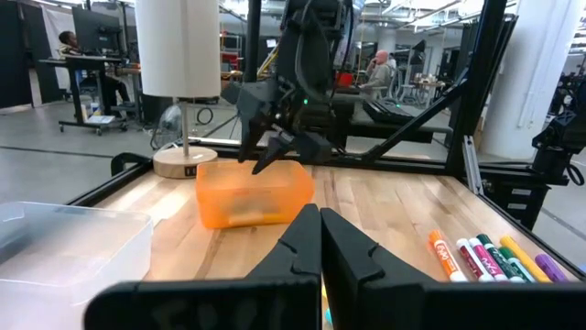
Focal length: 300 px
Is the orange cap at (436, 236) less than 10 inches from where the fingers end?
No.

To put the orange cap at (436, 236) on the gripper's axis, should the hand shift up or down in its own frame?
Down.

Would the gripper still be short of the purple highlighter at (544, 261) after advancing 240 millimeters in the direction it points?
No.

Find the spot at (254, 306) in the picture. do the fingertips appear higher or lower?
Higher.

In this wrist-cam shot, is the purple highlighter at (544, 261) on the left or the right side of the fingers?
right

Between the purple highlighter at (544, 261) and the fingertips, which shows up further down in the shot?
The purple highlighter at (544, 261).

